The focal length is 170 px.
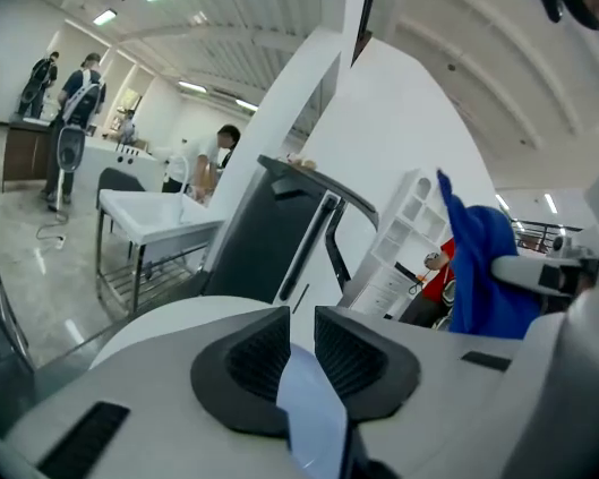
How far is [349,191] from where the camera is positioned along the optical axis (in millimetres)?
763

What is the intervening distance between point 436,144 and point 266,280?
2.580 meters

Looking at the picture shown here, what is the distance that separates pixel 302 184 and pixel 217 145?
4.463ft

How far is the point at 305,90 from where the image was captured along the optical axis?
1047 mm

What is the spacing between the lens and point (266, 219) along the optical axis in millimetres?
751

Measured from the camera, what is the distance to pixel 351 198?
2.451 feet

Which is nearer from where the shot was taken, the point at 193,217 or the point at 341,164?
the point at 193,217

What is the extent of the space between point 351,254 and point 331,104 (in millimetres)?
2013

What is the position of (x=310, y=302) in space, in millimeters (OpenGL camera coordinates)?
(55, -311, -818)

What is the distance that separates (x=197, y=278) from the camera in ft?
3.896

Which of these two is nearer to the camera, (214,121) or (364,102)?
(364,102)

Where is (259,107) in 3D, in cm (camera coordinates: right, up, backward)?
(-29.6, 97.0, -102.9)

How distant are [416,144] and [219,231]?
2.438m

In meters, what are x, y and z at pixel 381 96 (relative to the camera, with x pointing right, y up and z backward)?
(1.062, 1.820, -1.644)

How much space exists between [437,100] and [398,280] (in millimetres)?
2508

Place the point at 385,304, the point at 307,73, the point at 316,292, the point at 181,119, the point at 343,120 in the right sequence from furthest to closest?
1. the point at 181,119
2. the point at 343,120
3. the point at 385,304
4. the point at 307,73
5. the point at 316,292

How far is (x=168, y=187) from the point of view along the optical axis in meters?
1.469

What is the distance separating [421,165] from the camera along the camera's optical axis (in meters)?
1.779

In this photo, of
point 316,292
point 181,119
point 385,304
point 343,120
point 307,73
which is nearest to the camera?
point 316,292

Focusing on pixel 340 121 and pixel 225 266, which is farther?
pixel 340 121

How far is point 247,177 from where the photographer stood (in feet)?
3.713

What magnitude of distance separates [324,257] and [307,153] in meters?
1.608

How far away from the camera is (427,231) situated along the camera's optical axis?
1861 millimetres
